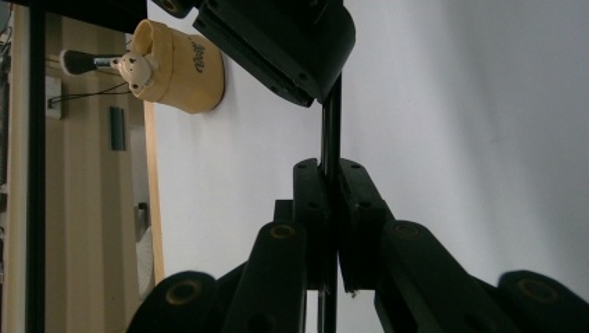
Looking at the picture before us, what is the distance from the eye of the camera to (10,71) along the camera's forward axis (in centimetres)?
104.9

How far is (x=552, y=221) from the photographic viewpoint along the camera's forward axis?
138 mm

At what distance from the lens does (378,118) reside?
0.661 ft

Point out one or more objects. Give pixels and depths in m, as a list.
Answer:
- thin black rod (331, 125): 0.084 m

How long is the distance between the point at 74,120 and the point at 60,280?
2.188ft

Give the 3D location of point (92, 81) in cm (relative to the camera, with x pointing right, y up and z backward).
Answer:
(-93.9, 39.3, -138.5)

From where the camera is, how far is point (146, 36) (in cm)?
31.7

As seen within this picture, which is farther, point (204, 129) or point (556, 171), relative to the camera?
point (204, 129)

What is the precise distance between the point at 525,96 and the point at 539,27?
3.3cm

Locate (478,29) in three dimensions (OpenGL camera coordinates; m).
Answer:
(0.098, 0.073, -0.160)

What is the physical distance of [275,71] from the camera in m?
0.090

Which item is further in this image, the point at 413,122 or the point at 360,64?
the point at 360,64

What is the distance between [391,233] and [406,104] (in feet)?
0.451

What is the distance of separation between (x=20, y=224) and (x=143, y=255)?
0.829 metres

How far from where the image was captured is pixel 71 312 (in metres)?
1.150

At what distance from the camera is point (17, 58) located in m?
1.043

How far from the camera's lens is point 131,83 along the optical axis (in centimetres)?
26.6

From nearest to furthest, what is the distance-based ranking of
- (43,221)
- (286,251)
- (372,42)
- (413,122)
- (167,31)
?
(286,251), (413,122), (372,42), (167,31), (43,221)
